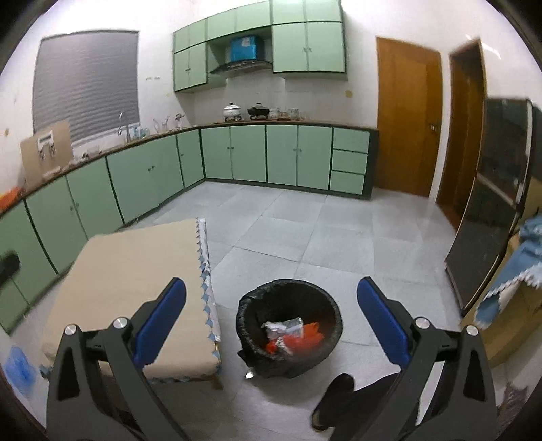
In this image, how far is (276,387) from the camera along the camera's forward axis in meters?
0.626

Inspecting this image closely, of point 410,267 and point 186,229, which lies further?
point 410,267

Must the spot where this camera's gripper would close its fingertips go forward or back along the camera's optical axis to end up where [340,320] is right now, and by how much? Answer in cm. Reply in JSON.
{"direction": "forward", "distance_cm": 46.7}

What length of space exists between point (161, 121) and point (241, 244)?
2.132 meters

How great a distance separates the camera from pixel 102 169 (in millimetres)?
1286

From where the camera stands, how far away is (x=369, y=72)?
1.782m

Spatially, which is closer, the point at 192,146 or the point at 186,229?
the point at 186,229

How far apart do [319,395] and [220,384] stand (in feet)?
1.272

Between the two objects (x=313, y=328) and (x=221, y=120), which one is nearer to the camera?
(x=313, y=328)

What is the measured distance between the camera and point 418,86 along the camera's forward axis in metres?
1.621

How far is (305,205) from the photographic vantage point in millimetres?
2020

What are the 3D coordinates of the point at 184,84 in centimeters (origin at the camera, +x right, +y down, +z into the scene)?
(-121.9, -188.4, 220.3)

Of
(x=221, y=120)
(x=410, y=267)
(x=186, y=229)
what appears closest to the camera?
(x=186, y=229)

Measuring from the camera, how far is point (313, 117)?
7.601ft

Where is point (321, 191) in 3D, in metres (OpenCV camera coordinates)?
(0.524, -0.339, 2.220)

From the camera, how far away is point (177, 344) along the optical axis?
329 mm

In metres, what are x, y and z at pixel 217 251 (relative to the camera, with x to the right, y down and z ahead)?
(-0.387, 0.202, 1.411)

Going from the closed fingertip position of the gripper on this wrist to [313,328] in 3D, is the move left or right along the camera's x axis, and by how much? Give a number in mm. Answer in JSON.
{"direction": "right", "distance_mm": 150}

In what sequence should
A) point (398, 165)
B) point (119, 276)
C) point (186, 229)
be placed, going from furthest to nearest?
point (398, 165)
point (186, 229)
point (119, 276)

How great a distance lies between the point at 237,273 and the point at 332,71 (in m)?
2.035

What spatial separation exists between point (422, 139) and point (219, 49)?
114.52 inches

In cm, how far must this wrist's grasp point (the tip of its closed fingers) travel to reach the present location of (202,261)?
47.2

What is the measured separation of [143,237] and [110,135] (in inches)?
76.49

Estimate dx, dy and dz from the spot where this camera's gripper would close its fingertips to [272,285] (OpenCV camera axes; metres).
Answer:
(-0.003, 0.195, 0.617)

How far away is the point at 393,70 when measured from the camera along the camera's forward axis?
1.654 m

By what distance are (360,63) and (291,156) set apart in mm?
1493

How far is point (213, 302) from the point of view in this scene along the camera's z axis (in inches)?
17.11
